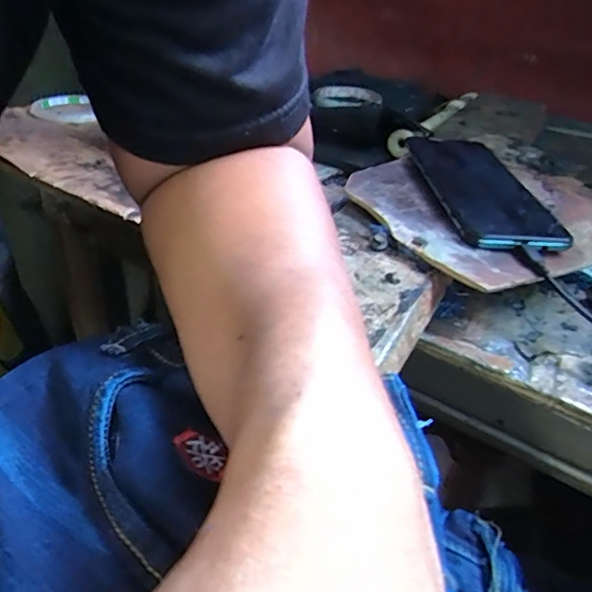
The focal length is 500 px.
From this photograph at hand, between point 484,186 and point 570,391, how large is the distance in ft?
0.560

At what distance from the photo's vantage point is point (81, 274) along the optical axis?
1.914ft

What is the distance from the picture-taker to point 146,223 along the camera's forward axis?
0.272 meters

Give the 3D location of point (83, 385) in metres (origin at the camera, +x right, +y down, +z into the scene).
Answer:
(-0.083, 0.035, 0.194)

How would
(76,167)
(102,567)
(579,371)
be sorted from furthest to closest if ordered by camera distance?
(76,167)
(579,371)
(102,567)

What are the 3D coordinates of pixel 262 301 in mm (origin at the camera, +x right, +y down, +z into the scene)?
(-11, 2, 160)

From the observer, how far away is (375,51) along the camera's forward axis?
89.5 centimetres

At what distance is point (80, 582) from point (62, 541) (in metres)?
0.017

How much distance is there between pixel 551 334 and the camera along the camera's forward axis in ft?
1.009

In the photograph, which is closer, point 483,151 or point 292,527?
point 292,527

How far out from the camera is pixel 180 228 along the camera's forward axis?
231 millimetres

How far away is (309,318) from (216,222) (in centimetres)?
8.7

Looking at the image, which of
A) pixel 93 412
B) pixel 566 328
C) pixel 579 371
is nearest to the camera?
pixel 93 412

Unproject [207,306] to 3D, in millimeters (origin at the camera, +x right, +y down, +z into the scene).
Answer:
(-33, 4, 185)

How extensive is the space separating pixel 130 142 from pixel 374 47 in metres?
0.790

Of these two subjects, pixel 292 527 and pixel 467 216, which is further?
pixel 467 216

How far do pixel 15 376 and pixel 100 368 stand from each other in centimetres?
4.8

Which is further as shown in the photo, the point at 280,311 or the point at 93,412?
the point at 93,412

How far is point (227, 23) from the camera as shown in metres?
0.193

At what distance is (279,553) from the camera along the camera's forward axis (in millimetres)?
92

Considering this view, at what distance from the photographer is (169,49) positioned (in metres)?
0.194

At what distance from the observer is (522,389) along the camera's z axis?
27.2 centimetres

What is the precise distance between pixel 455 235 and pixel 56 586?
28.2 centimetres
